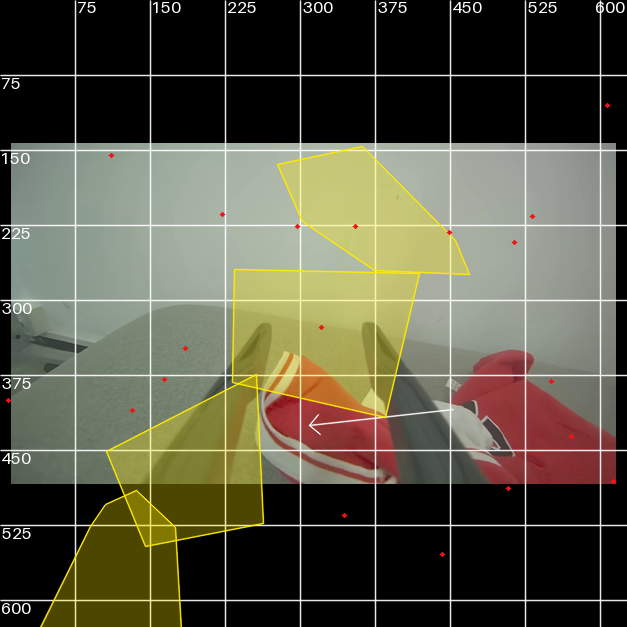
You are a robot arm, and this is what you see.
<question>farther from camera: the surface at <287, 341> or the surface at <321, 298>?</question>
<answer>surface at <321, 298></answer>
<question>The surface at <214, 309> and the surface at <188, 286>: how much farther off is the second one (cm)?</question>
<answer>14.3</answer>
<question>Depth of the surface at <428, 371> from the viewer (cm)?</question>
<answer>34.2</answer>
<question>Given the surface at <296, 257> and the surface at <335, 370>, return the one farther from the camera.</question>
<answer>surface at <296, 257></answer>
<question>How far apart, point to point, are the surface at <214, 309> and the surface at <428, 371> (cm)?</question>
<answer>39.1</answer>
